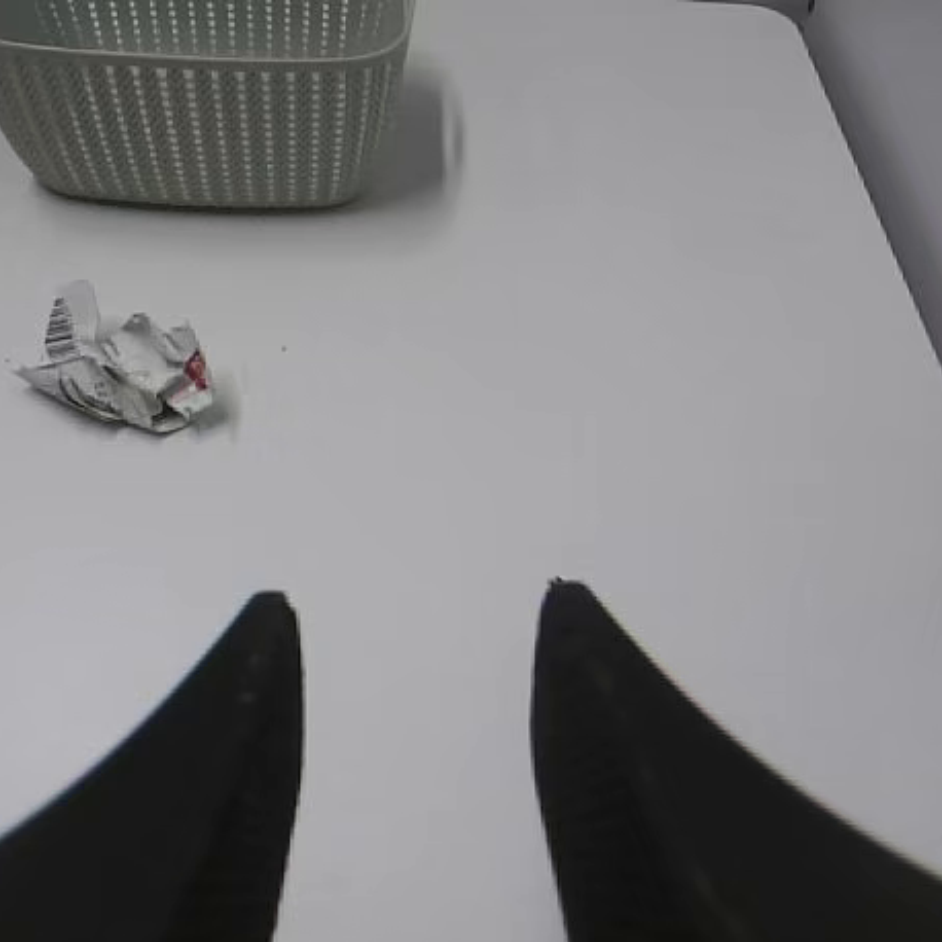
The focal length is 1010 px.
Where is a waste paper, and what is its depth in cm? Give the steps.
Position in the image: (116, 367)
Endpoints: (102, 419), (145, 315)
Span in pixels = √((145 − 102)² + (419 − 315)²) = 113 px
Actual span ≈ 4.7 cm
Distance from the camera = focal length × actual span ÷ span in pixels = 1010 × 4.7 ÷ 113 = 42.0 cm
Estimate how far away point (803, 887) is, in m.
0.06
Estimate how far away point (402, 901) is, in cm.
31.4
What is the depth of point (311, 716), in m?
0.35
